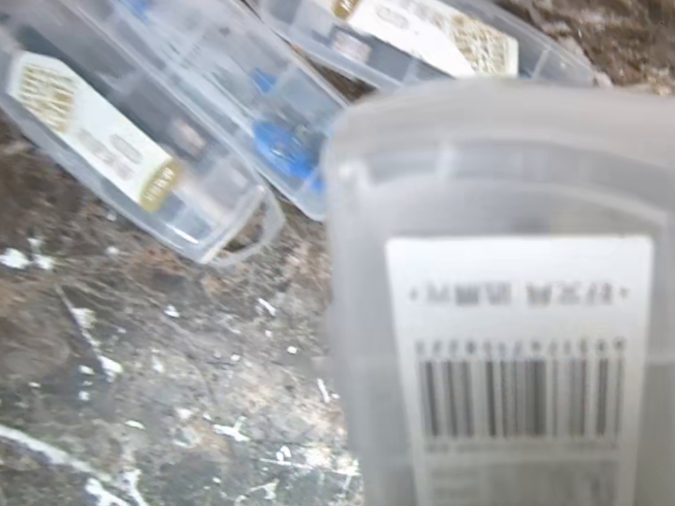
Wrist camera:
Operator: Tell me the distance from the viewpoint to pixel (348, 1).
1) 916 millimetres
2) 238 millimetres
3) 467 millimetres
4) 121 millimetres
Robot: 2
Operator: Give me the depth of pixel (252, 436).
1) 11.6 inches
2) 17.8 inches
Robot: 1
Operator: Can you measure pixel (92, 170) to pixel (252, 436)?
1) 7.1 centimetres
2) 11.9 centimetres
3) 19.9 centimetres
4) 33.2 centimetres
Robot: 2
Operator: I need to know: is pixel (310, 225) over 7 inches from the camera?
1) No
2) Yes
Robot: 2
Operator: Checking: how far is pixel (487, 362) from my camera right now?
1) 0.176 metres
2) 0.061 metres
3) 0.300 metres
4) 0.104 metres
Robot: 2
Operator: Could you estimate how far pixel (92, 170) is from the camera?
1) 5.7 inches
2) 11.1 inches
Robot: 2
